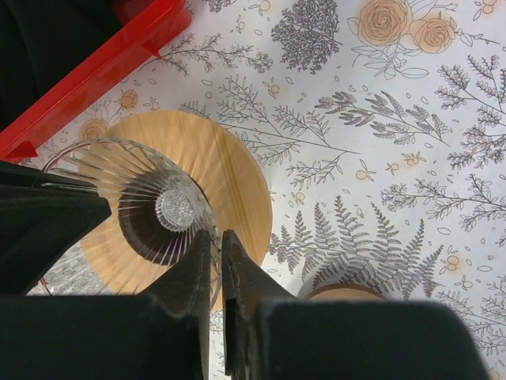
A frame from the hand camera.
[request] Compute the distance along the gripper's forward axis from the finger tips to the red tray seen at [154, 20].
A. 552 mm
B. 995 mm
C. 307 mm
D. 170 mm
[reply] D
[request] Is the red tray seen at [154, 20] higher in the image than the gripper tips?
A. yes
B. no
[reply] A
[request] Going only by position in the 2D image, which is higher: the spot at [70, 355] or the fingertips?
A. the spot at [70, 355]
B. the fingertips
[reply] B
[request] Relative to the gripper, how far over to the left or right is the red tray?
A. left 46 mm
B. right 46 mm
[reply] A
